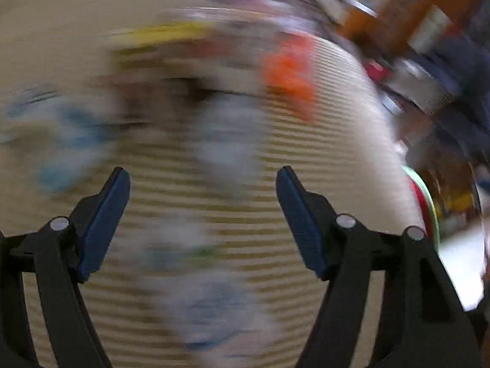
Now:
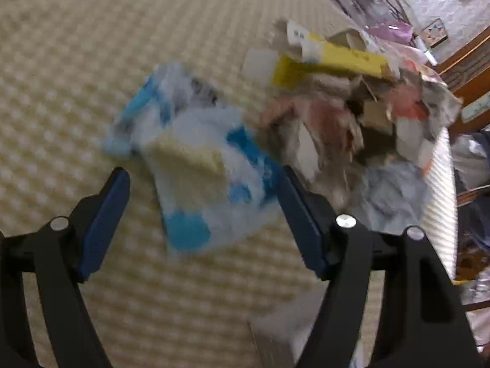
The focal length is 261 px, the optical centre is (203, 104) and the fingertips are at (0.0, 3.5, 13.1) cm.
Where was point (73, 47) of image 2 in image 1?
out of view
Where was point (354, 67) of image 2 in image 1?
[159, 39]
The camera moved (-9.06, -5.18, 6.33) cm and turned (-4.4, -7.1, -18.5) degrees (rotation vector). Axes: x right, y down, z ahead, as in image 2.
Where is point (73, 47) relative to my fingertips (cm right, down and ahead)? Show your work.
In image 1: out of view, so can't triangulate
Estimated depth ≈ 14.4 cm
Right of the camera ≈ -8.0 cm
Down from the camera ≈ -3.5 cm
Offset = (right, down, depth) - fingertips = (-8.0, -3.5, 14.4) - (0.0, 3.5, 13.1) = (-8.0, -7.0, 1.3) cm
Would the fingertips close on that exact spot? no
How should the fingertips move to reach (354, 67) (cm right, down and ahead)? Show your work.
In image 1: (159, 39)
Lens distortion: too large to triangulate
Estimated depth ≈ 15.9 cm
Right of the camera ≈ 10.6 cm
Down from the camera ≈ -2.6 cm
Offset = (right, down, depth) - fingertips = (10.6, -2.6, 15.9) - (0.0, 3.5, 13.1) = (10.6, -6.1, 2.8) cm
Would the fingertips close on that exact spot? no
